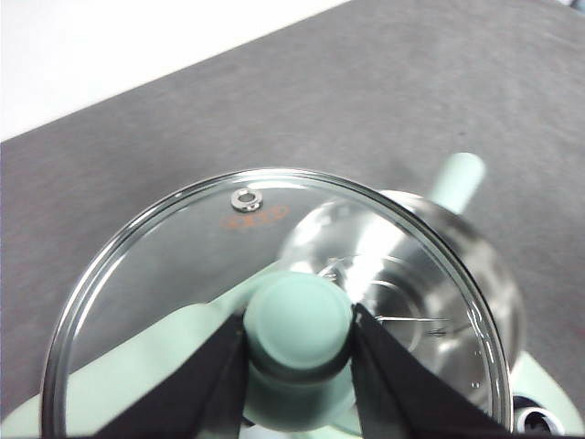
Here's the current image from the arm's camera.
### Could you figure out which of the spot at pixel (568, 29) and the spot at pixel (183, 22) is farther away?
The spot at pixel (568, 29) lies farther out.

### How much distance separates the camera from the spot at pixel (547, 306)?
I'd say 419 millimeters.

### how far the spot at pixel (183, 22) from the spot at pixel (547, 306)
Just about 507 millimeters.

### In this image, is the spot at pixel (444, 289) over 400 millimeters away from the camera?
No.

